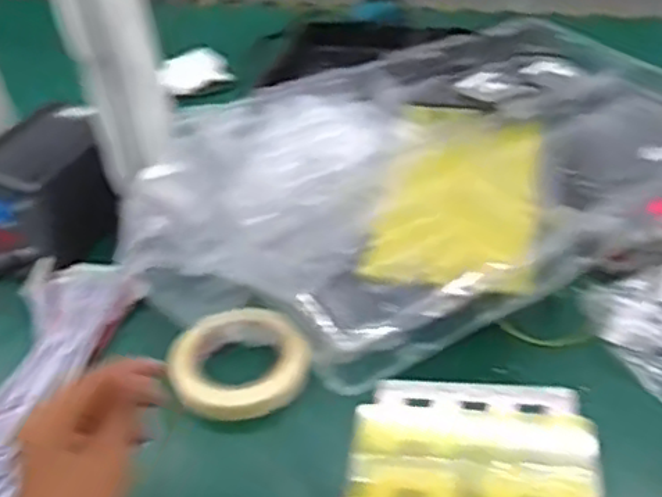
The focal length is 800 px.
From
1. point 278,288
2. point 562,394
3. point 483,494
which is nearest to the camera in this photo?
point 483,494

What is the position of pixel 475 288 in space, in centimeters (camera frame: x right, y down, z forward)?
(10.8, 3.0, 58.9)

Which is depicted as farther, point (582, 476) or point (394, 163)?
point (394, 163)

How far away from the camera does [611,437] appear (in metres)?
0.622

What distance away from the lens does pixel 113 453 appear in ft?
1.569

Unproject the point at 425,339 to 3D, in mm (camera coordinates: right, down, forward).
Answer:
(71, 69, 593)

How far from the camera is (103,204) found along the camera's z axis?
2.811ft

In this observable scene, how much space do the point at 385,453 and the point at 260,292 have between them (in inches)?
10.00

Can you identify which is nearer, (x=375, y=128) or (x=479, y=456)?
(x=479, y=456)

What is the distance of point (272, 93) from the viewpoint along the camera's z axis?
839 mm

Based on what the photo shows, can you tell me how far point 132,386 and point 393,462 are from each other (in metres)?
0.166

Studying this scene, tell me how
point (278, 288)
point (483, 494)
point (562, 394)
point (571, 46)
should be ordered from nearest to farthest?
point (483, 494) < point (562, 394) < point (278, 288) < point (571, 46)

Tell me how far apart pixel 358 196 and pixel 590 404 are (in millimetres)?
276

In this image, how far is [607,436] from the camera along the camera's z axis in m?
0.623

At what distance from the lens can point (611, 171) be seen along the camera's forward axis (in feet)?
2.491

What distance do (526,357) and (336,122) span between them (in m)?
0.306

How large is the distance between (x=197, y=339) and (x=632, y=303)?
0.390 metres

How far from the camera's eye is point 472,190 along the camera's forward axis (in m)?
0.743

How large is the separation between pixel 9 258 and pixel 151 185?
0.189 meters

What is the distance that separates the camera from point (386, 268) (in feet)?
2.210

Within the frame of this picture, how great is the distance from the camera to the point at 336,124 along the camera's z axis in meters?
0.820

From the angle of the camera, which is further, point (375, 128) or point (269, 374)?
point (375, 128)

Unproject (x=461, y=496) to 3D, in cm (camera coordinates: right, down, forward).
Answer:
(7.3, 13.8, 43.6)
